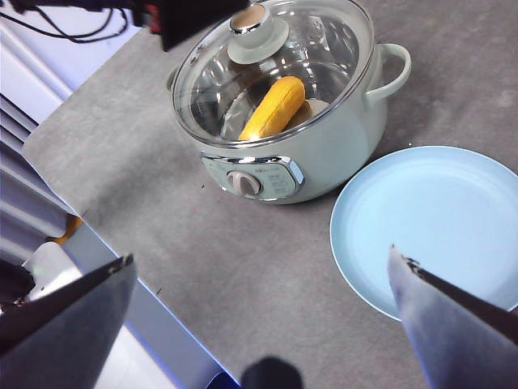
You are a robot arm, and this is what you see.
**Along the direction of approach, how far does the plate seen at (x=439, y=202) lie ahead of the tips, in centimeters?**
25.4 centimeters in the pointing direction.

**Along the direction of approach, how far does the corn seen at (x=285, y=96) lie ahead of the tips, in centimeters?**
35.2 centimeters in the pointing direction.

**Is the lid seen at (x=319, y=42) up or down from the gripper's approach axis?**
In the gripper's frame, the vertical direction toward the lid seen at (x=319, y=42) is up.

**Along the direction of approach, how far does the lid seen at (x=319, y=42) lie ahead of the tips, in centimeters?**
39.3 centimeters in the pointing direction.

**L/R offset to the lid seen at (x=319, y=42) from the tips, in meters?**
Estimate: 0.070 meters to the right.

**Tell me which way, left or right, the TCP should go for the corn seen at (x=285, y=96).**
From what I can see, right.

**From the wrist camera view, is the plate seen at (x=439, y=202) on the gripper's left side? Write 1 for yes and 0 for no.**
0

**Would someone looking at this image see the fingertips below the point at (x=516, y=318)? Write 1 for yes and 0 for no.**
0.

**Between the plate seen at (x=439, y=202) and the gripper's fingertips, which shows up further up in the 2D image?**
The plate seen at (x=439, y=202) is further up in the 2D image.

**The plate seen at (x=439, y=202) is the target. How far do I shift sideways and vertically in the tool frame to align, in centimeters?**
It's 19.1 centimeters to the right and 8.2 centimeters down in the gripper's frame.

